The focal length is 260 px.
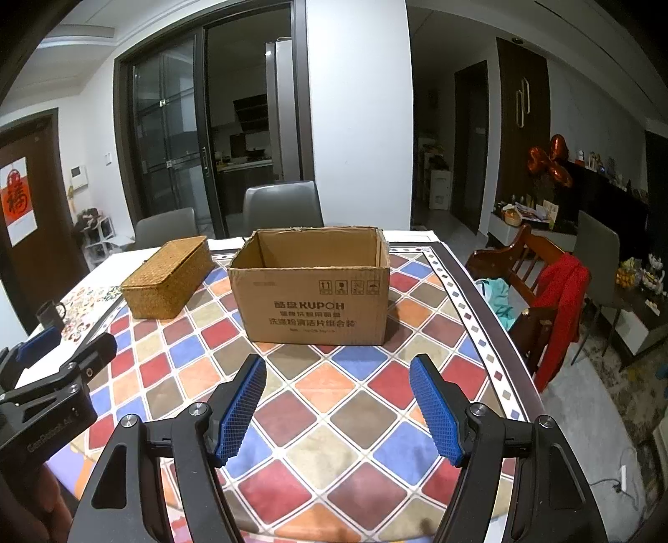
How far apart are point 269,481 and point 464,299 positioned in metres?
0.488

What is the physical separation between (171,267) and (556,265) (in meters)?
1.020

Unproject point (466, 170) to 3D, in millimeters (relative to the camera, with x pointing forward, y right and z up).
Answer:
(2830, 1697, 1543)

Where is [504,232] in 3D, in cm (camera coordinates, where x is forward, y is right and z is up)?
(196.9, 153.4, 51.0)

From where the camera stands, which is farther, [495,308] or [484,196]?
[484,196]

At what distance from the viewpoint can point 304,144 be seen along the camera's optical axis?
1.337m

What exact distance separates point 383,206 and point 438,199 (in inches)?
91.28

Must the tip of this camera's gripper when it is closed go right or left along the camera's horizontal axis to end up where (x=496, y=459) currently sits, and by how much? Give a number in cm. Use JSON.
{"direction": "right", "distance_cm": 4.4}

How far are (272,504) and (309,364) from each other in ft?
0.733

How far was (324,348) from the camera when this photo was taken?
0.418m

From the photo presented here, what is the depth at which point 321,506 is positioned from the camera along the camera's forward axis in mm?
207

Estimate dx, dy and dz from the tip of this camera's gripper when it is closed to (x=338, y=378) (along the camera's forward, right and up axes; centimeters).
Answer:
(23.6, 0.0, -9.7)

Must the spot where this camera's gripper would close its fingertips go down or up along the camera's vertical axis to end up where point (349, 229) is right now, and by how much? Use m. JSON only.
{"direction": "up", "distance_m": 0.141}

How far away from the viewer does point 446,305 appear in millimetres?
495

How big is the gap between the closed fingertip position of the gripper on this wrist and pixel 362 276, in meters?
0.217

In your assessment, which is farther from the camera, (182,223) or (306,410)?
(182,223)

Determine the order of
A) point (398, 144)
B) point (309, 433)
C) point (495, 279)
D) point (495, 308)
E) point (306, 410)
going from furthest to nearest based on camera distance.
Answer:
1. point (398, 144)
2. point (495, 279)
3. point (495, 308)
4. point (306, 410)
5. point (309, 433)

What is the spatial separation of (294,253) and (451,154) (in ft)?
11.751

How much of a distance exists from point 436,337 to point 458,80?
3.623m

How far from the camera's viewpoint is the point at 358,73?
1.079m

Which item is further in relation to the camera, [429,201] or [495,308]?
[429,201]

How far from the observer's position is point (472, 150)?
8.327ft

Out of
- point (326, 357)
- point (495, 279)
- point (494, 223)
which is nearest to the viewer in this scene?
point (326, 357)

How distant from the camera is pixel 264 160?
10.549ft

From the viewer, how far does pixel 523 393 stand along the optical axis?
297mm

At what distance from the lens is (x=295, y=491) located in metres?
0.222

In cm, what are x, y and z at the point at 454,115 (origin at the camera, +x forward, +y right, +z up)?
(269.7, 159.7, 236.6)
